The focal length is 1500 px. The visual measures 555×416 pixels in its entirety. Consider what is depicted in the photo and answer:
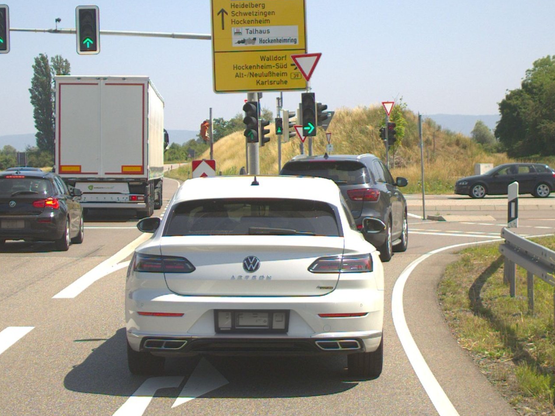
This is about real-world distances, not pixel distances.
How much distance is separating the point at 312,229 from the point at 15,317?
6.04m

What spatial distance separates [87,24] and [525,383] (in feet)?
104

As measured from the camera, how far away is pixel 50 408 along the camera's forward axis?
938 centimetres

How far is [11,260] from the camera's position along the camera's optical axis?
77.9 ft

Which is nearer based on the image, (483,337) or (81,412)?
(81,412)

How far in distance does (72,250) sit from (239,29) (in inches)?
654

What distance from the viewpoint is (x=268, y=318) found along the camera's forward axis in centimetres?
948

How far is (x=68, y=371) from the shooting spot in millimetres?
11059

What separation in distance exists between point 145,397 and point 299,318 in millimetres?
1204

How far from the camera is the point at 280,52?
41508 mm

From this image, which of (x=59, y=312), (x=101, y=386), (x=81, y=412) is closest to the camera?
(x=81, y=412)

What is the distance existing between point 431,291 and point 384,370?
8.33 m

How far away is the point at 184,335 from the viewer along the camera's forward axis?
31.5 feet

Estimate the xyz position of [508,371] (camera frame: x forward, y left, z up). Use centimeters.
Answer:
(1131, -173, -122)

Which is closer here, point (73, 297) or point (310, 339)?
point (310, 339)

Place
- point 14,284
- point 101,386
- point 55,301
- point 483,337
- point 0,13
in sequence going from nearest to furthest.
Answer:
point 101,386 < point 483,337 < point 55,301 < point 14,284 < point 0,13

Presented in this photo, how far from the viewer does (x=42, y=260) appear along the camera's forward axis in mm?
23473

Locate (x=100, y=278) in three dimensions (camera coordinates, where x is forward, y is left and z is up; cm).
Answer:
(1968, 234, -93)

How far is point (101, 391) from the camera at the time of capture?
10.2 m

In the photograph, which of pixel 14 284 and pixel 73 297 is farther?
pixel 14 284

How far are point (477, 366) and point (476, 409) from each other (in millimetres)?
2206

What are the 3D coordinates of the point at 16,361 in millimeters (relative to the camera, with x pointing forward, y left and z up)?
(11694, 2044, -1194)

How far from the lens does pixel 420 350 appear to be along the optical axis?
492 inches
